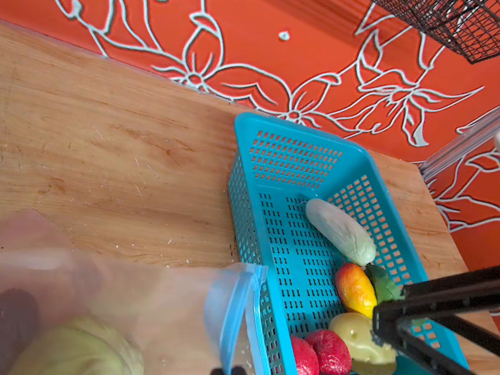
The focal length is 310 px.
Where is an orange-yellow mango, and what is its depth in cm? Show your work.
Position in the image: (356, 288)
Endpoints: (341, 301), (372, 284)
Size in the image = √((372 - 341)² + (301 - 284)²) = 35 px
Actual size ≈ 4.8 cm
Distance = focal length × actual size / size in the image = 310 × 4.8 / 35 = 42.5 cm
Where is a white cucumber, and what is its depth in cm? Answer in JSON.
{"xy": [339, 231], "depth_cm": 47.2}
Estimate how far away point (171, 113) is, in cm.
51.6
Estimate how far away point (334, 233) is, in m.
0.478
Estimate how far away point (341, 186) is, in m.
0.545
